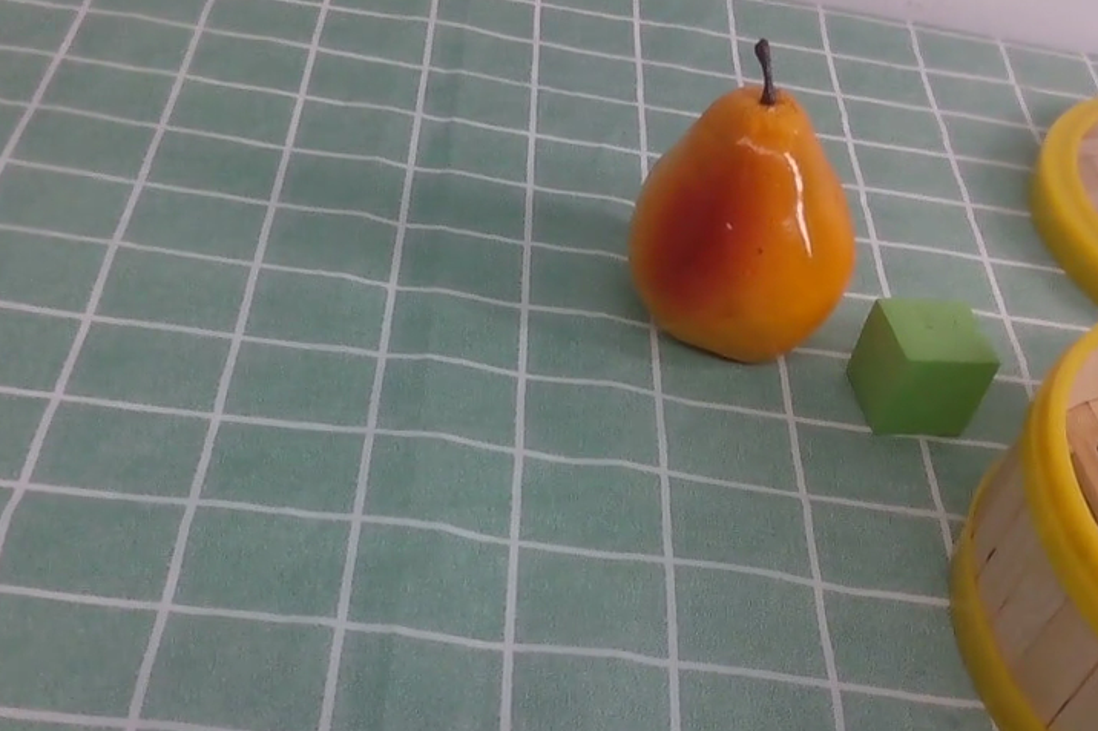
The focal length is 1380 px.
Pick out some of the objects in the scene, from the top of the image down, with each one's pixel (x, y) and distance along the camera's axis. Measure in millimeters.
- orange pear: [741, 239]; 456 mm
- green cube: [922, 368]; 463 mm

